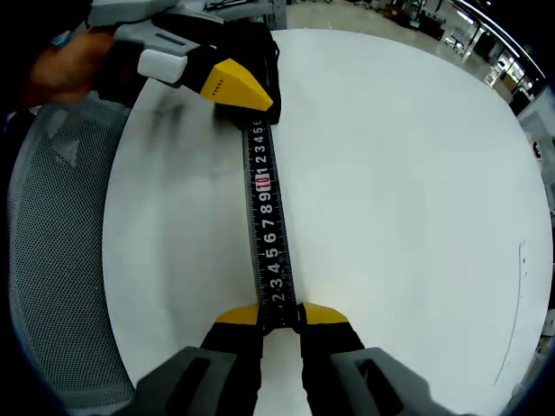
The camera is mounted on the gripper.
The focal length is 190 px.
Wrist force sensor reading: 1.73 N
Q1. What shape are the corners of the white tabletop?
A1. The corners of the white tabletop are rounded.

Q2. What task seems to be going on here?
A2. Pulling out a tape measure

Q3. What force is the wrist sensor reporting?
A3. 1.73 N

Q4. Depth of the spot located at 266,217 from the viewer in centimetres? Answer in a sentence.
A4. That's 12.1 centimeters.

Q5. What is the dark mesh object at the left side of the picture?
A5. It looks like the mesh back of a chair.

Q6. Depth-wise, the spot at pixel 342,312 or the spot at pixel 305,94: which comes first? Answer in a sentence.
A6. The spot at pixel 342,312 is in front.

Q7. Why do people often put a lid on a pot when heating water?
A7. A lid keeps the heat in, so the water boils sooner.

Q8. What distance is the spot at pixel 326,162 from the camera at in centimetres? Answer in a sentence.
A8. I'd estimate 14.9 centimeters.

